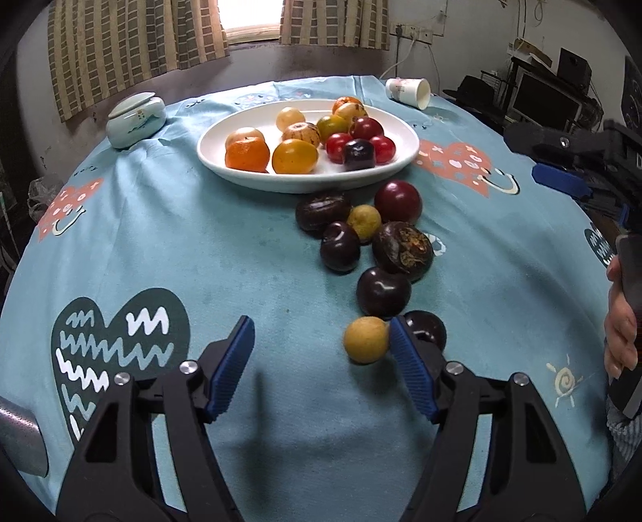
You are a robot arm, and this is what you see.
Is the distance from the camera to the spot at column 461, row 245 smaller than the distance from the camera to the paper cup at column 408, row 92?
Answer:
yes
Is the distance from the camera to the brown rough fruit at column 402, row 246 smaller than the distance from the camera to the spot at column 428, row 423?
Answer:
no
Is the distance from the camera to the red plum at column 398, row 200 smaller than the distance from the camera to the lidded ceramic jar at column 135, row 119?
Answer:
yes
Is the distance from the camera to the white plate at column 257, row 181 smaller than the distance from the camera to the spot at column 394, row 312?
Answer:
no
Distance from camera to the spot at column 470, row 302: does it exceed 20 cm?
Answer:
no
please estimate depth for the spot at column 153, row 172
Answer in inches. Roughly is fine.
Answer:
Around 10 in.
